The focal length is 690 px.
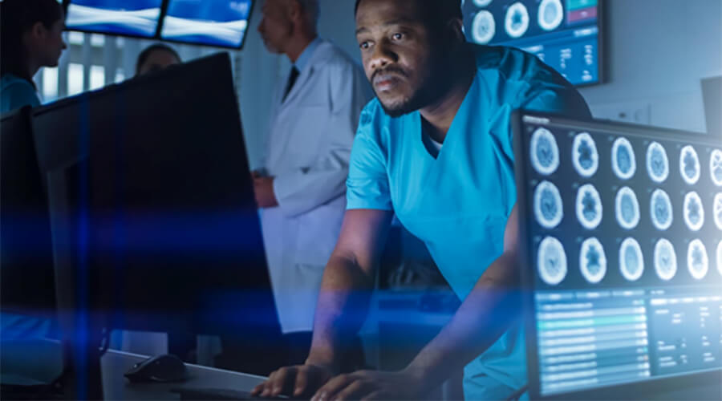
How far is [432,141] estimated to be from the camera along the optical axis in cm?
133

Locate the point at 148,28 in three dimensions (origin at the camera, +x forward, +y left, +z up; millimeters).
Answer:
(3051, 948, 766)

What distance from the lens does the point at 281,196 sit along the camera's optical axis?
2.08m

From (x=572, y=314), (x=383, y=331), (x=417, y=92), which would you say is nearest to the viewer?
(x=572, y=314)

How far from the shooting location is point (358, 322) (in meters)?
1.34

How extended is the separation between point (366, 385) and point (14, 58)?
152 cm

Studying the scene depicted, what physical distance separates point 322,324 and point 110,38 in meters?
2.55

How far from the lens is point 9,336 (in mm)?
1218

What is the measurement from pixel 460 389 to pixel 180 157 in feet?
3.59

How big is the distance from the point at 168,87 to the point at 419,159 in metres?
0.67

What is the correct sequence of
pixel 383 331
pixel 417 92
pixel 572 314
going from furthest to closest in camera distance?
pixel 383 331
pixel 417 92
pixel 572 314

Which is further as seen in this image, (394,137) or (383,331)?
(383,331)

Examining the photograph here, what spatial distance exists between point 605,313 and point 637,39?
137cm

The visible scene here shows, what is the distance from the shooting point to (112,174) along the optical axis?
0.74 metres

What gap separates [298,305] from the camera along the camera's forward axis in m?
2.21

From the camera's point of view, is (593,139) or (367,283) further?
(367,283)

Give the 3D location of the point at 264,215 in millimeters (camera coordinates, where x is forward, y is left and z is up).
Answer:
(2344, 331, -51)

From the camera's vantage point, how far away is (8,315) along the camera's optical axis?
1234 millimetres

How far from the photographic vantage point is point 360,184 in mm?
1350

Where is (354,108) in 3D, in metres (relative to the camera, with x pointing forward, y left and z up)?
(2.07, 0.02, 0.28)

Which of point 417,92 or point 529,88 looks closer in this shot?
point 529,88

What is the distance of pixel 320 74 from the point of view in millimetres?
2154

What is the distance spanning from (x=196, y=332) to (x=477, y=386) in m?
0.68
